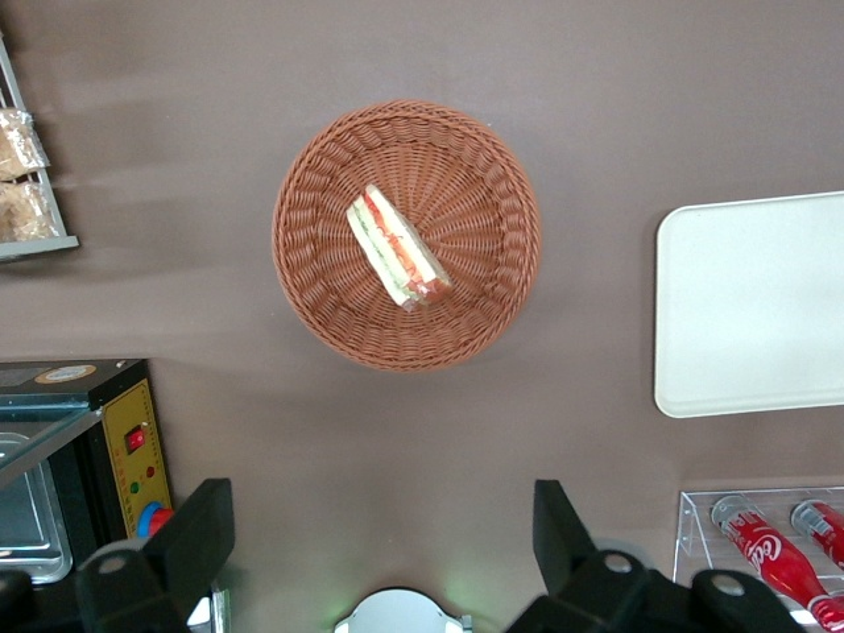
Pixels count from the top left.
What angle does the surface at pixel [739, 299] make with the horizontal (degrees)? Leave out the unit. 0
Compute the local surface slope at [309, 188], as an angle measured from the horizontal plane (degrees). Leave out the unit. 59
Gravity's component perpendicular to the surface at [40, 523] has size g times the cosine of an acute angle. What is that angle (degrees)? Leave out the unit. 9
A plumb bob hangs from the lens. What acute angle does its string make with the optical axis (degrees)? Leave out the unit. 14
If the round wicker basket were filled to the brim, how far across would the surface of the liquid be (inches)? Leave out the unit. 10.8
